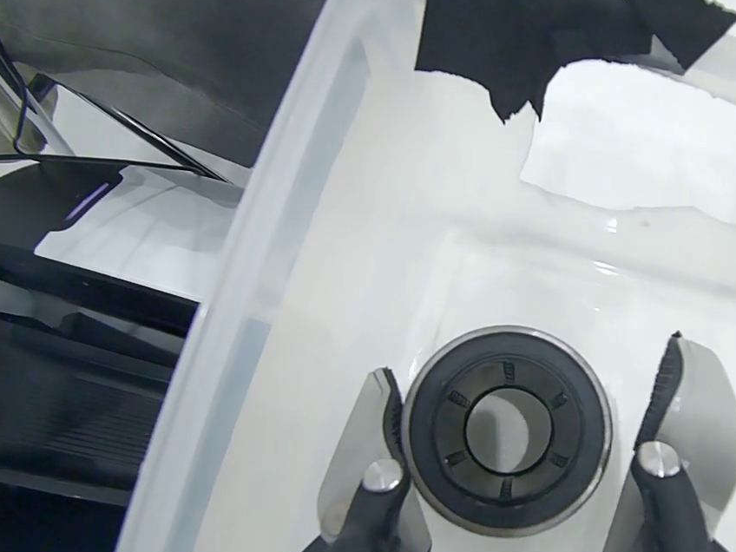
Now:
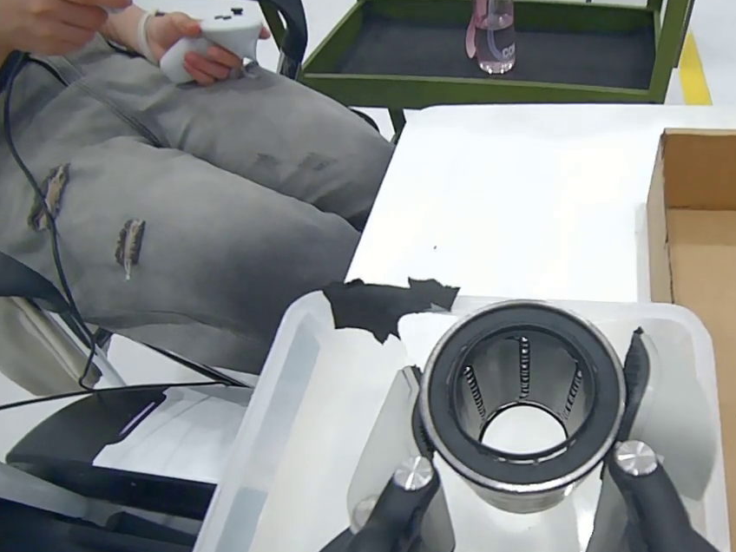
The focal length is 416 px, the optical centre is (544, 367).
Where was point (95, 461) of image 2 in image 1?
[38, 250]
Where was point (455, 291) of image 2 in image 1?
[727, 20]
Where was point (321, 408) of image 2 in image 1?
[350, 225]
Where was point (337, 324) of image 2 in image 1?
[422, 59]
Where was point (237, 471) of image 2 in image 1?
[220, 341]
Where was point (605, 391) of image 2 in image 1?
moved
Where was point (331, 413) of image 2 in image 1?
[366, 237]
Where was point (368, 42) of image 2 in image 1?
out of view
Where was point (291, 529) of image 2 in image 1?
[303, 404]
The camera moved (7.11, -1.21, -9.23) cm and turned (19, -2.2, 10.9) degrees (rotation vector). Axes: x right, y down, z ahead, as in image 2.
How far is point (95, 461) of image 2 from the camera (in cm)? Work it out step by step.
In image 1: (38, 250)
Lens distortion: too large to triangulate
Depth ≈ 49.6 cm
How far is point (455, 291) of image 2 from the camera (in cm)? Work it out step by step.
In image 1: (727, 20)
Lens distortion: too large to triangulate
Depth ≈ 18.9 cm
